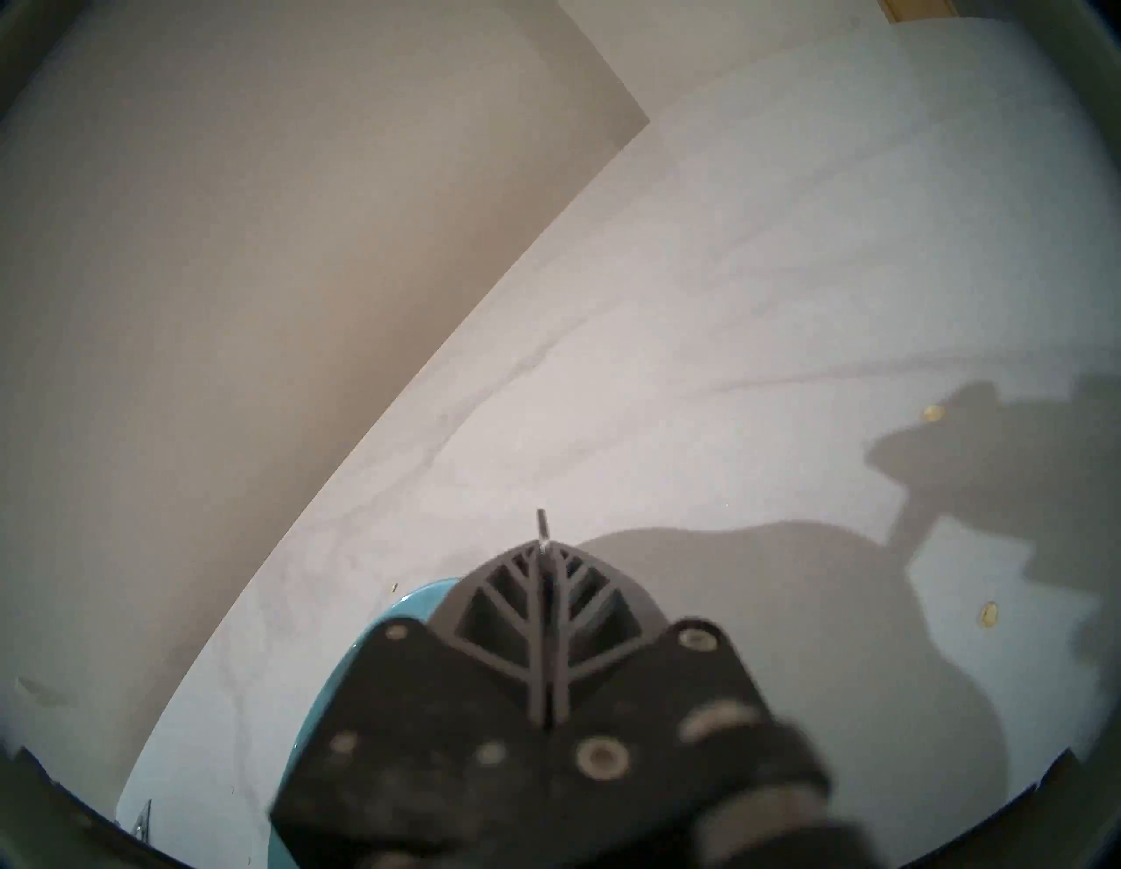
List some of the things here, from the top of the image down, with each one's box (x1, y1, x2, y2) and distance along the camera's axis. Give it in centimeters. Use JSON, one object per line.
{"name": "small metal object", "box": [678, 628, 719, 652], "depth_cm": 7.5}
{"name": "small metal object", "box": [678, 698, 763, 744], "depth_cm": 5.5}
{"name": "small metal object", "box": [329, 731, 358, 755], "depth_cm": 5.0}
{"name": "small metal object", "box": [576, 736, 630, 781], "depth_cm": 5.0}
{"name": "small metal object", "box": [475, 741, 508, 767], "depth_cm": 5.0}

